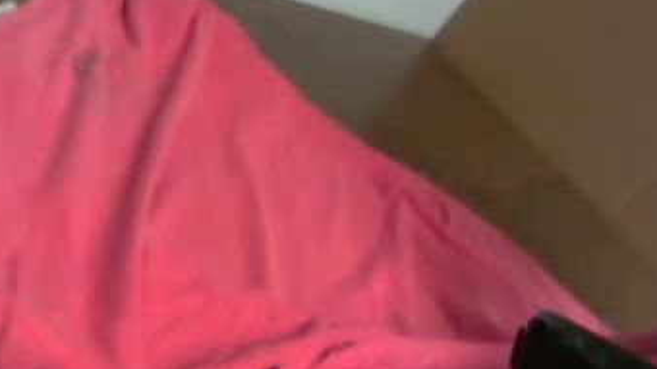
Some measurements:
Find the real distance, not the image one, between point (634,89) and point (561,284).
About 392 millimetres
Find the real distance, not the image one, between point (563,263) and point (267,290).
About 450 millimetres
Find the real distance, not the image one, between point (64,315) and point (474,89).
About 868 millimetres
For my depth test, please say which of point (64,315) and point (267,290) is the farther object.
Point (267,290)
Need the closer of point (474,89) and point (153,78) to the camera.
Point (153,78)
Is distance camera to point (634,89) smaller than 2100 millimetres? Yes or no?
Yes
